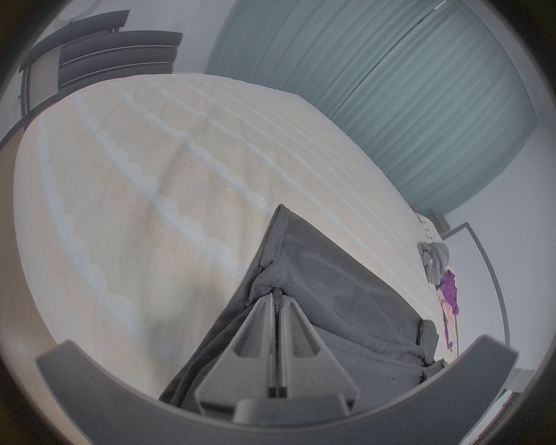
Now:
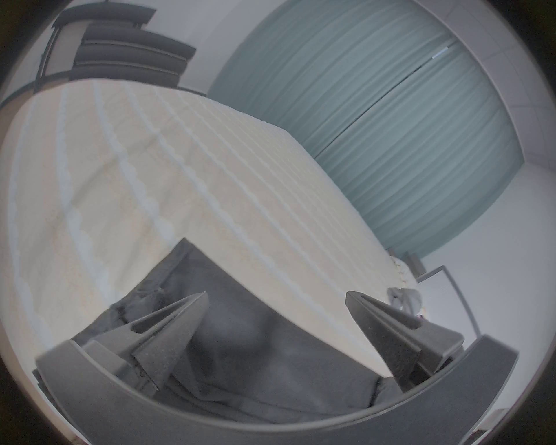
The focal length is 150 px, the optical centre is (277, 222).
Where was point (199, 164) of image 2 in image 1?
[255, 140]
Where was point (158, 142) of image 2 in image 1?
[211, 123]
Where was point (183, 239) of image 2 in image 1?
[281, 205]
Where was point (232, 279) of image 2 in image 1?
[322, 233]
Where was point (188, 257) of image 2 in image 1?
[291, 219]
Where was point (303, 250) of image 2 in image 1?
[354, 208]
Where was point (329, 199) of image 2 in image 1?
[356, 160]
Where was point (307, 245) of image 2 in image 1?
[355, 204]
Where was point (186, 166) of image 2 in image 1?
[247, 143]
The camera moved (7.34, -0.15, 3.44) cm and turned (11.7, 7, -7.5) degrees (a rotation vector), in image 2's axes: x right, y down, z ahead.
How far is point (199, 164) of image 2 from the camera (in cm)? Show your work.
Same point in image 1: (255, 140)
Lens distortion: too large to triangulate
Depth by eye: about 21.4 cm
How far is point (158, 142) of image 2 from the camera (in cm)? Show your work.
Same point in image 1: (211, 123)
Lens distortion: too large to triangulate
Depth by eye: about 17.5 cm
